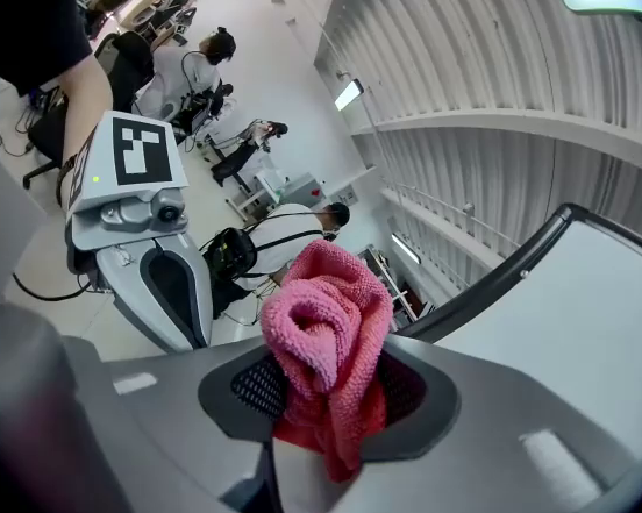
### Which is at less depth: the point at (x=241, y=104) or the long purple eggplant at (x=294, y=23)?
no long purple eggplant in this image

